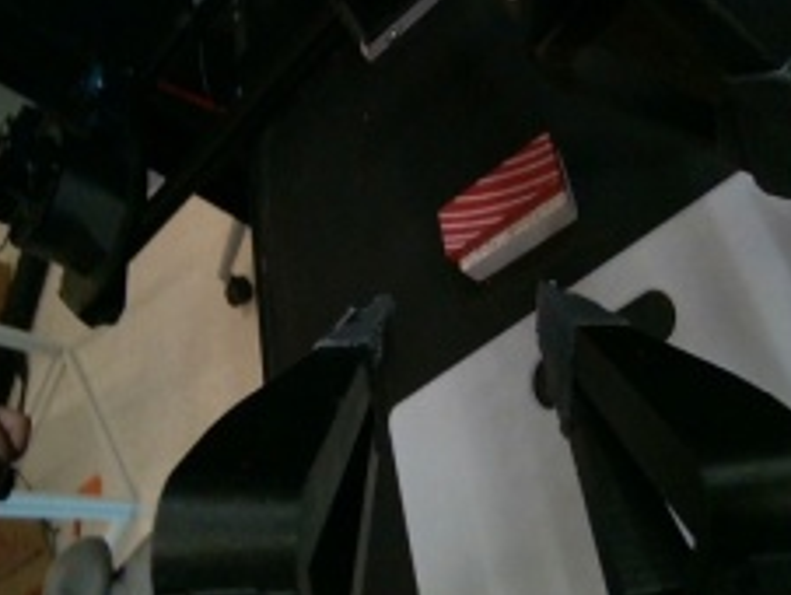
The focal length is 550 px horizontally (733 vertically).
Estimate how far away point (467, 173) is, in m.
0.358
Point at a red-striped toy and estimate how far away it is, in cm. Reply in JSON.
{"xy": [505, 201], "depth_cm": 31.0}
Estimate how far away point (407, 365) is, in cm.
34.6
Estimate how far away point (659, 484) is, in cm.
8.3
